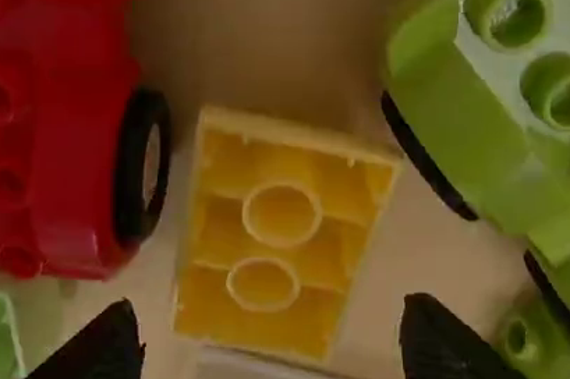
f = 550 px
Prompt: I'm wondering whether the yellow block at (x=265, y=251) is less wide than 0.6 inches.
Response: No

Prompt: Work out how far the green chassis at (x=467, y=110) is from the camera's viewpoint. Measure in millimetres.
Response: About 76 millimetres

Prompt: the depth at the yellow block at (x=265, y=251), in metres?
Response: About 0.09 metres

